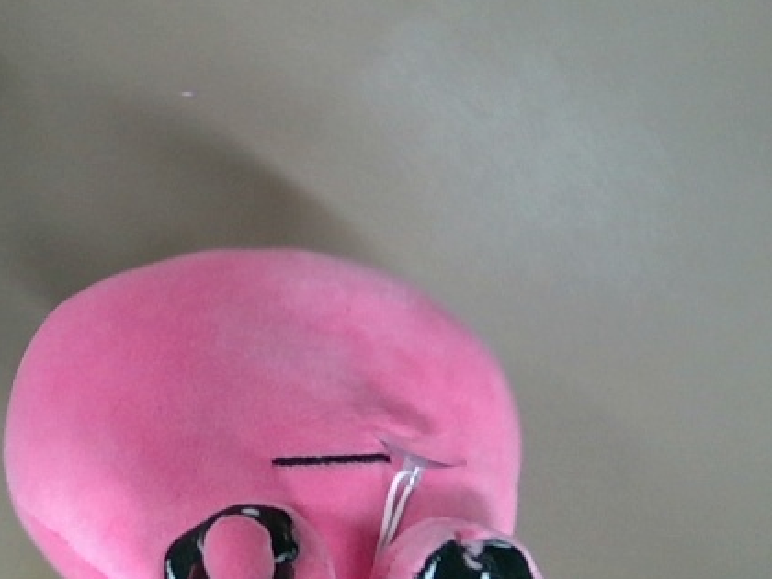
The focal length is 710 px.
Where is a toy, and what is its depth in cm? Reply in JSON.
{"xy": [230, 412], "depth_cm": 22.3}
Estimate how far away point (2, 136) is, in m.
0.488
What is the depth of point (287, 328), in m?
0.254
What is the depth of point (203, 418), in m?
0.222
